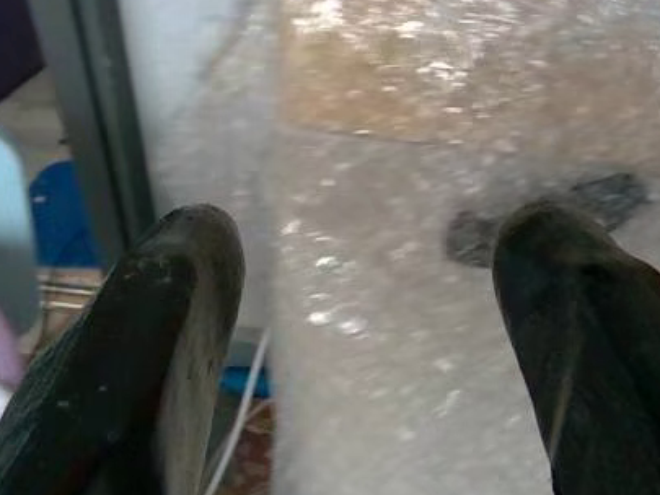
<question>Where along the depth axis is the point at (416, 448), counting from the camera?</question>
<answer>Approx. 23.7 cm.</answer>
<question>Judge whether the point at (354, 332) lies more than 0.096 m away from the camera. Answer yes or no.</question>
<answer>Yes.</answer>
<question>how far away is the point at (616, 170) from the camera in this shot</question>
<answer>Approx. 17.0 cm.</answer>
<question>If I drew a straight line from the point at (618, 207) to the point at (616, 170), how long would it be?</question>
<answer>Approx. 1.1 cm.</answer>
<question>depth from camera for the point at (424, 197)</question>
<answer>Approx. 18.7 cm.</answer>
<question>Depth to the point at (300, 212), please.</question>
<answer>Approx. 20.2 cm.</answer>
